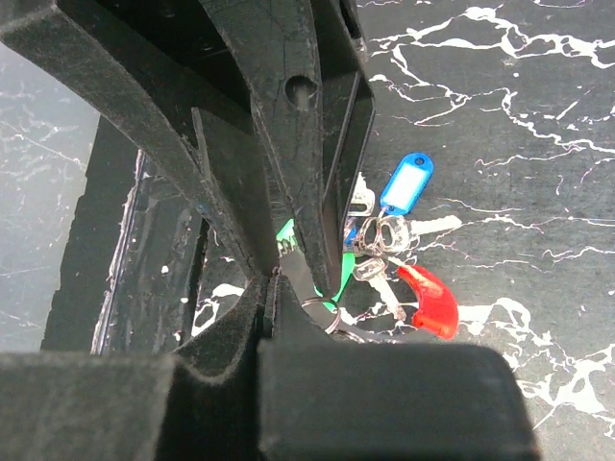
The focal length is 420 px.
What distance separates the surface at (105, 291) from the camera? 12.3 inches
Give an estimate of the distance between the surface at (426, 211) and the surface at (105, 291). 9.6 inches
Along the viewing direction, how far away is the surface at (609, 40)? 11.1 inches
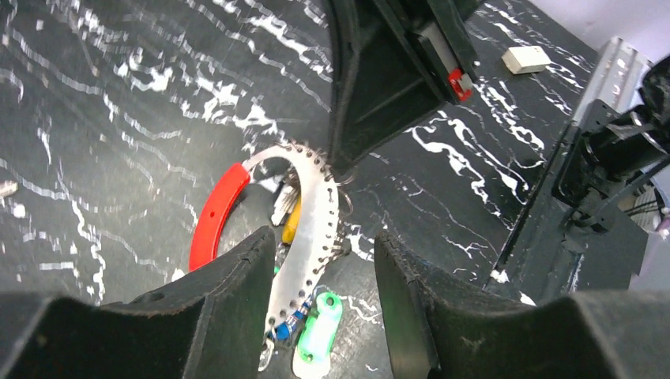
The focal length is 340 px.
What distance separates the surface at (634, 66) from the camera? 21.1 inches
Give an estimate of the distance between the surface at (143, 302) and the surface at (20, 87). 10.9 inches
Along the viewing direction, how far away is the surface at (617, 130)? 14.1 inches
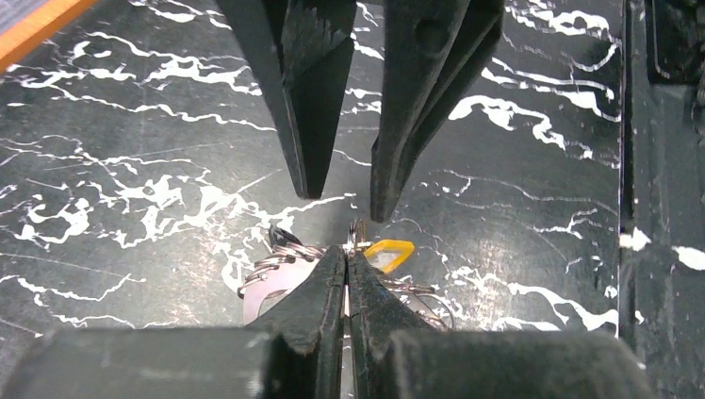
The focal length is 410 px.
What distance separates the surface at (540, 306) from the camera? 8.6 inches
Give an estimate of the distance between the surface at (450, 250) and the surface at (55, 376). 8.6 inches
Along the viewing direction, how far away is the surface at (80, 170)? 10.4 inches
